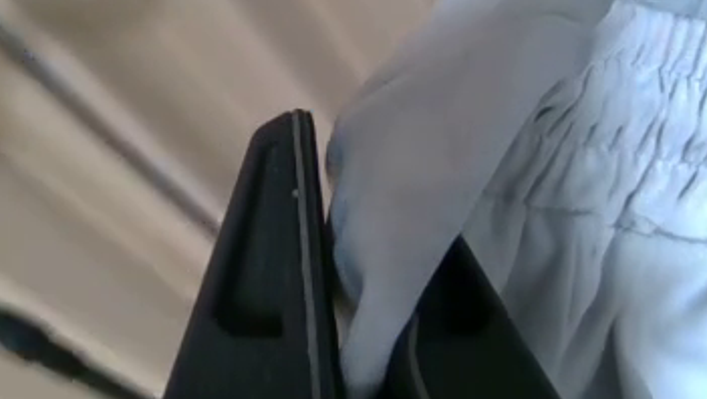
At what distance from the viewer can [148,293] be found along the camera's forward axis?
89.2cm

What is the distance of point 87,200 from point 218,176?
16.5 cm

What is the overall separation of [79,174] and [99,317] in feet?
0.76

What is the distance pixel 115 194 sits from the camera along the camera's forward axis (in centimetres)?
78.7

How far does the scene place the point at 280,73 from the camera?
0.77 m

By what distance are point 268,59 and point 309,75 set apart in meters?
0.06

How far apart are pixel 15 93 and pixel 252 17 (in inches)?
10.67

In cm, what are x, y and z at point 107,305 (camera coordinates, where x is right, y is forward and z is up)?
(-33.9, 86.5, -14.6)

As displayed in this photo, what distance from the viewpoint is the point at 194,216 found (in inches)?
34.31

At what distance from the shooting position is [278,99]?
796 mm

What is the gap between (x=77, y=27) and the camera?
2.046ft

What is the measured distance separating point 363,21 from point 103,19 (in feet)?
1.03

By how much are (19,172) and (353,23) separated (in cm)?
43.1

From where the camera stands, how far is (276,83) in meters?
0.78

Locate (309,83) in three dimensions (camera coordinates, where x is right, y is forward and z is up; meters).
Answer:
(-0.058, 0.800, 0.144)

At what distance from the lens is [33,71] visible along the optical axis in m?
0.65

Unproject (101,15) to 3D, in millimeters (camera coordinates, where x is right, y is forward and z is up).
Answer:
(-256, 623, 187)

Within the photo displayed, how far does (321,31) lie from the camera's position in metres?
0.77
